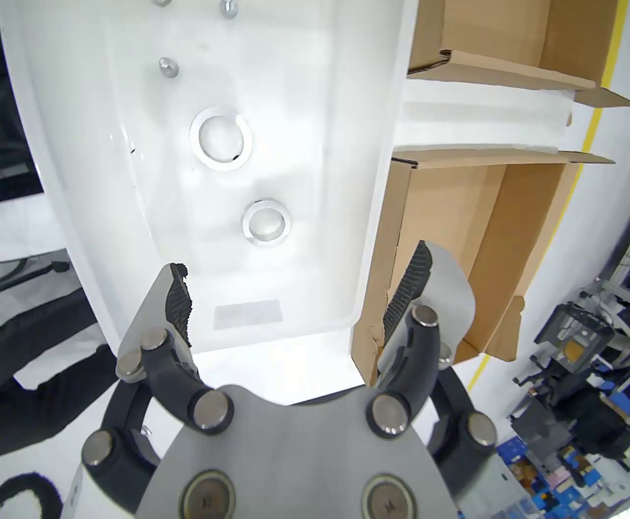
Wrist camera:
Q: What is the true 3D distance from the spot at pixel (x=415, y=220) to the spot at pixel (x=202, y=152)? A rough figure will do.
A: 25 cm.
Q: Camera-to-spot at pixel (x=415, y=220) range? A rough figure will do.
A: 30 cm.
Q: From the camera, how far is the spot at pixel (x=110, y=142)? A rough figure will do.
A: 19 cm.
